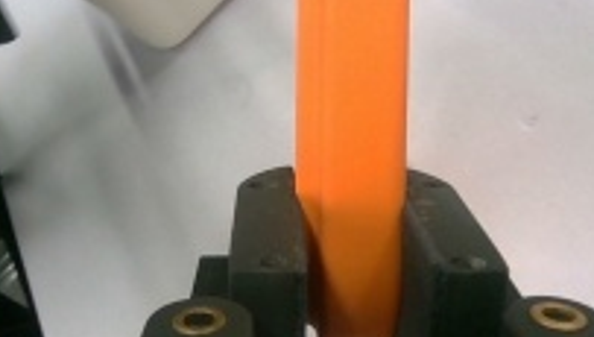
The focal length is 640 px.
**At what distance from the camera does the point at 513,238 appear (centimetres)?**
It's about 22.2 centimetres away.

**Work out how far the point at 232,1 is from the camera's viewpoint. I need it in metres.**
Somewhere near 0.359 metres.

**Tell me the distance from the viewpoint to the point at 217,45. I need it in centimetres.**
The point at 217,45 sits about 35.1 centimetres away.

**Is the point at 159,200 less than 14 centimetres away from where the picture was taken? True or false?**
false

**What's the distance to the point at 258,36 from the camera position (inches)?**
Somewhere near 13.2 inches.

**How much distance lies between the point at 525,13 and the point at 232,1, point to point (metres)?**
~0.164 metres

